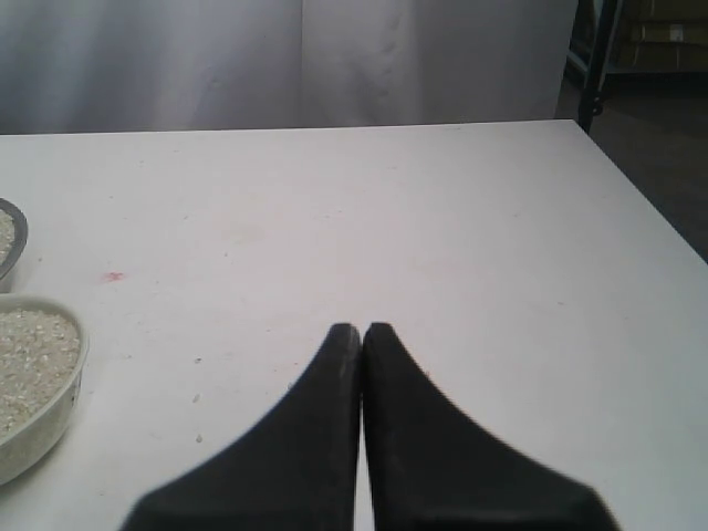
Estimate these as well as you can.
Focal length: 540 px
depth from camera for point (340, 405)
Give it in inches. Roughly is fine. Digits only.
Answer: 3
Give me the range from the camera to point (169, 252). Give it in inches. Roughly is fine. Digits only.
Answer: 18
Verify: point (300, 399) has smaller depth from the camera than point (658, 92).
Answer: yes
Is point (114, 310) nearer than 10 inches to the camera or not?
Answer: no
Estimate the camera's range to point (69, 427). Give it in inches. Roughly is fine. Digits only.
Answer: 13
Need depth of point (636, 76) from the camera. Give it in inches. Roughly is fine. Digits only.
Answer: 101
